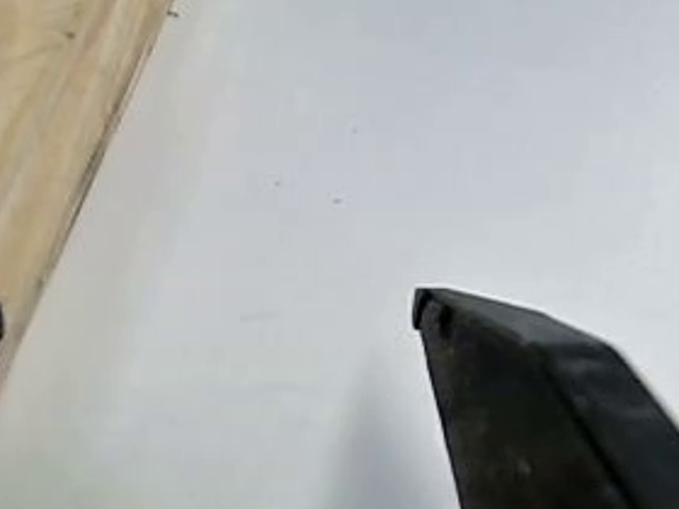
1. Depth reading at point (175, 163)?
6.2 inches.
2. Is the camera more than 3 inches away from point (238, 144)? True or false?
True.
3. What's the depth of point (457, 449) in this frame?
3.6 inches.
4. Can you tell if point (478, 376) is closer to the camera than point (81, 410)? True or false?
True.
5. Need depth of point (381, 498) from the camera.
4.4 inches.
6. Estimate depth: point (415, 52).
7.4 inches.
